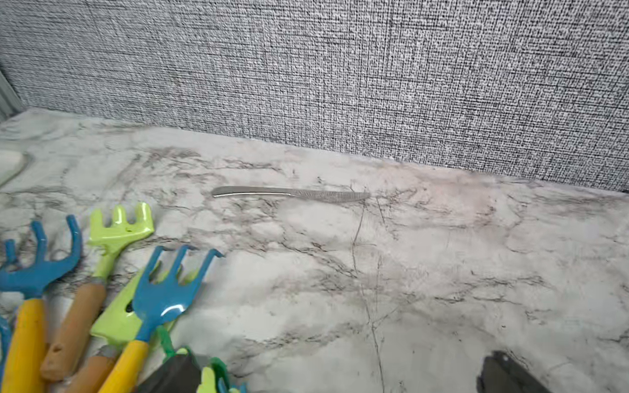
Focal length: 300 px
So how far away from us is the thin metal strip at (293,192) in this picture?
1) 137 mm 2) 76 mm 3) 449 mm 4) 248 mm
3
Along the viewing direction, how far away is the surface at (460,108)?
1) 239 mm 2) 435 mm
2
Please verify whether the lens is less than 160 mm from the surface at (484,355).
1) No 2) Yes
1
How much distance separates the camera from the surface at (70,387)?
1) 165 mm 2) 66 mm 3) 104 mm 4) 263 mm
4
For this photo, is the surface at (396,19) or the surface at (549,291) closer to the camera?
1) the surface at (549,291) 2) the surface at (396,19)
1
please estimate depth for the surface at (345,86)
1) 1046 mm 2) 217 mm 3) 477 mm
3
